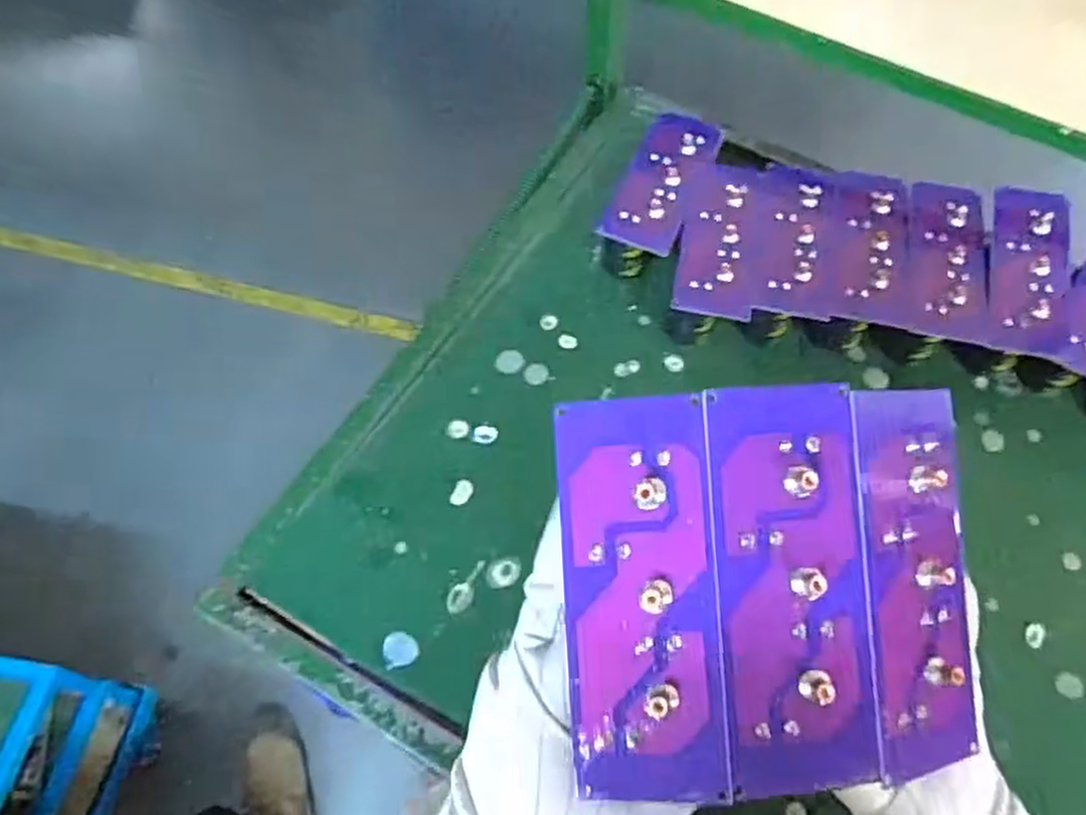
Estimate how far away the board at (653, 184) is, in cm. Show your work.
Opposite edges: (694, 118), (629, 246)
True size: about 10.9 cm
Apparent size = sqrt((694 - 629)^2 + (246 - 118)^2) = 144 px
Focal length: about 770 px
Depth = focal length * true size / apparent size = 770 * 10.9 / 144 = 58.3 cm
